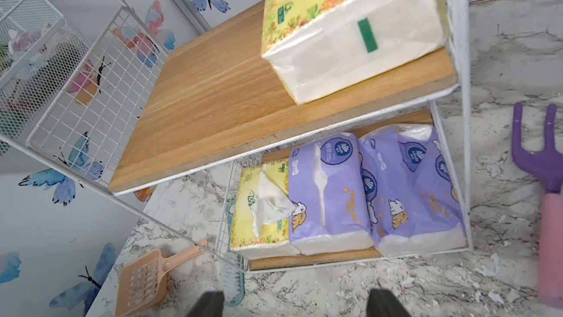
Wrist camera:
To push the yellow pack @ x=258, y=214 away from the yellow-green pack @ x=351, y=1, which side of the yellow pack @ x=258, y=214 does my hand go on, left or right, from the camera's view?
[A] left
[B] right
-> [B]
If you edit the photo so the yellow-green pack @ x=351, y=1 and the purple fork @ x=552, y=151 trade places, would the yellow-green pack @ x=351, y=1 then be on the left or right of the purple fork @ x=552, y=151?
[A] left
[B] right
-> [B]
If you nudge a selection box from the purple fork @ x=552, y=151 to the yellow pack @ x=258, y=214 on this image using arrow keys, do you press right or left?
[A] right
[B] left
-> [B]
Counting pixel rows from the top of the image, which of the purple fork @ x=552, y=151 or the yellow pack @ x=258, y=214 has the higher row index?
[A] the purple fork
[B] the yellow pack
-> [B]
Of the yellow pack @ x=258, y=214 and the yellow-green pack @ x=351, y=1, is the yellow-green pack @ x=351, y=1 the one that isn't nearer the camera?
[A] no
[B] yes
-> [A]
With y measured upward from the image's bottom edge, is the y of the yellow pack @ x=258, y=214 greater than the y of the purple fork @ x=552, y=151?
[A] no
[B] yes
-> [A]
